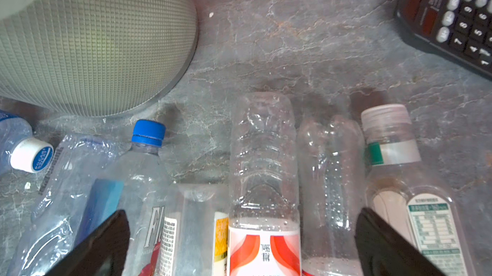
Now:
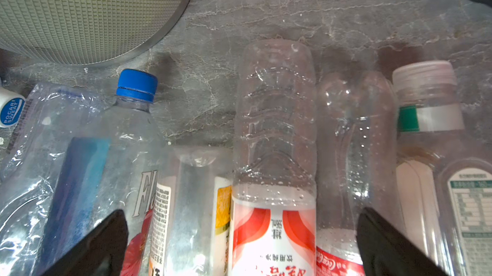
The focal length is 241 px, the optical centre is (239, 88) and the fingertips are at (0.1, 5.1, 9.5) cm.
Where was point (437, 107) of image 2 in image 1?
[399, 143]
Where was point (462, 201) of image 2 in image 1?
[420, 222]
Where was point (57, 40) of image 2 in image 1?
[86, 98]
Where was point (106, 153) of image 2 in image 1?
[121, 192]
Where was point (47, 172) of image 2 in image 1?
[72, 211]
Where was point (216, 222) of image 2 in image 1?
[215, 250]
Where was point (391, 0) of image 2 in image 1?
[358, 54]
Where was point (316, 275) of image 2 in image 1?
out of view
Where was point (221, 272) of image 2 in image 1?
out of view
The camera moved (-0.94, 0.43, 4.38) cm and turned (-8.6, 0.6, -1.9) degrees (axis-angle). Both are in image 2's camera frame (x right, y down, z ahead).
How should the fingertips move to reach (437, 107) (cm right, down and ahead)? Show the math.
In image 1: (399, 143)
Lens distortion: small
With the camera's turn undone = (399, 143) rotated by (8.6, -0.6, 1.9) degrees = (390, 111)
Disparity in x = 390 - 437 = -47 px
Pixels from centre = 390 - 239 = 151 px
Depth = (focal length × move right - pixels from centre × move ahead) / disparity = (241 × (-0.94) - 151 × 4.38) / (-47) = (-226.54 - 661.38) / (-47) = -887.92 / (-47) = 18.9 cm
Right of the camera ≈ 15.7 cm
Down from the camera ≈ 1.4 cm
Offset = (right, down, depth) - fingertips = (15.7, 1.4, 18.9) - (0.1, 5.1, 9.5) = (15.6, -3.7, 9.4) cm
Between the fingers? no
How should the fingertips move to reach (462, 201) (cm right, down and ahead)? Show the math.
In image 1: (420, 222)
Lens distortion: small
With the camera's turn undone = (420, 222) rotated by (8.6, -0.6, 1.9) degrees = (400, 182)
Disparity in x = 400 - 462 = -62 px
Pixels from centre = 400 - 239 = 161 px
Depth = (focal length × move right - pixels from centre × move ahead) / disparity = (241 × (-0.94) - 161 × 4.38) / (-62) = (-226.54 - 705.18) / (-62) = -931.72 / (-62) = 15.0 cm
Right of the camera ≈ 14.0 cm
Down from the camera ≈ 6.6 cm
Offset = (right, down, depth) - fingertips = (14.0, 6.6, 15.0) - (0.1, 5.1, 9.5) = (13.9, 1.5, 5.5) cm
Between the fingers? no
